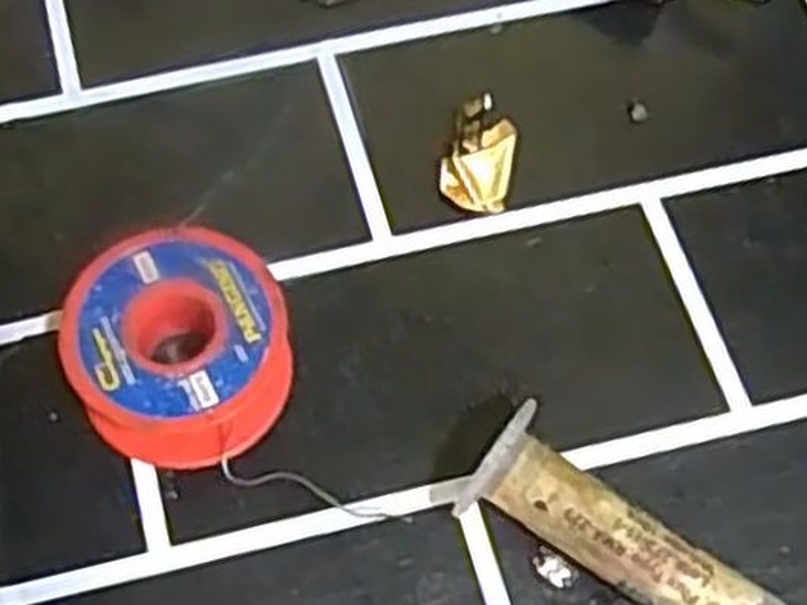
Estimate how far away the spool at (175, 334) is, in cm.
29.4
